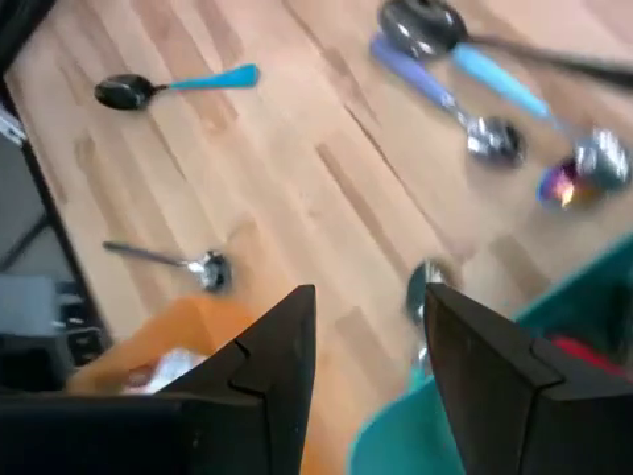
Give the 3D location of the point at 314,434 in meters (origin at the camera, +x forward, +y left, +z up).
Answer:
(0.367, 0.001, -0.168)

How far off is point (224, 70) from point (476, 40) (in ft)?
0.792

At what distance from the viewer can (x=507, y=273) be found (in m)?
0.300

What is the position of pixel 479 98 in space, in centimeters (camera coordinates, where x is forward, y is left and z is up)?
(31.4, -12.2, 10.5)

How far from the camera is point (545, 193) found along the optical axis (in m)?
0.288

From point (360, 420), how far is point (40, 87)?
57.3 centimetres

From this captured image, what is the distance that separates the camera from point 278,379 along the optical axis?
65mm

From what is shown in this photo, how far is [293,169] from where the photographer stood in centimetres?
38.8

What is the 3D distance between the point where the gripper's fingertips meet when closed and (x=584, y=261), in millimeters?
235

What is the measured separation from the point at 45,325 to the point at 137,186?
0.211 metres

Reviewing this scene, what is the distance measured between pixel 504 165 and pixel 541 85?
62 mm

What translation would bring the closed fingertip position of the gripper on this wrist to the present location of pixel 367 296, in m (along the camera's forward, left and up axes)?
(0.242, -0.026, -0.030)

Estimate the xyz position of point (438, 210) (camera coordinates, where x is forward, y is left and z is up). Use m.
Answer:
(0.325, -0.094, 0.021)

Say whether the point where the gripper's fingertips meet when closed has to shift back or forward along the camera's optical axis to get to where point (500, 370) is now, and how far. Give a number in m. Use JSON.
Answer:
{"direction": "back", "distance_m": 0.037}

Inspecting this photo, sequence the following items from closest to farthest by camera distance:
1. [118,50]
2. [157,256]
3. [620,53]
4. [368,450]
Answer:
[368,450] → [620,53] → [157,256] → [118,50]

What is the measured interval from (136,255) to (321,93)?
266 millimetres

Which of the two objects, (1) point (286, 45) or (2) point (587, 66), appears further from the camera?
(1) point (286, 45)

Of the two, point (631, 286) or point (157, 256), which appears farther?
point (157, 256)

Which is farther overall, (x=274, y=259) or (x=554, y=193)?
(x=274, y=259)

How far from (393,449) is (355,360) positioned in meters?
0.108

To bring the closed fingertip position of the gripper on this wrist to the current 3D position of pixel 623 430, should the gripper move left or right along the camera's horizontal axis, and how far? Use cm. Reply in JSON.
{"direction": "right", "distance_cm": 1.7}

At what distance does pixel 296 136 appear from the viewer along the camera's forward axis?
0.388 m

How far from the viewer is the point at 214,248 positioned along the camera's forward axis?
427 mm

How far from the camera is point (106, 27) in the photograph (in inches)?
20.39

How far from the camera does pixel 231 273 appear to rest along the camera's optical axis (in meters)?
0.415

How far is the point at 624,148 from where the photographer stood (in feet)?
0.883

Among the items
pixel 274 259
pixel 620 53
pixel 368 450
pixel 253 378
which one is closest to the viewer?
pixel 253 378
